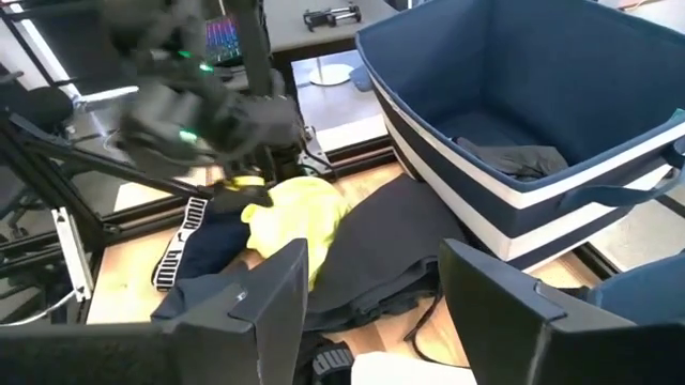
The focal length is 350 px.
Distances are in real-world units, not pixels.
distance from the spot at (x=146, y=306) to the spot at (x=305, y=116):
229.4 cm.
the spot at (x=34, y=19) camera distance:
262.2 cm.
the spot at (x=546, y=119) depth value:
57.8 cm.
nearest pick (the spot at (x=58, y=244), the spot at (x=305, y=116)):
The spot at (x=58, y=244).
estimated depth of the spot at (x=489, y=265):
8.4 cm.
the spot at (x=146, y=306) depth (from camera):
53.3 cm.
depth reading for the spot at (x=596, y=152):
50.5 cm.
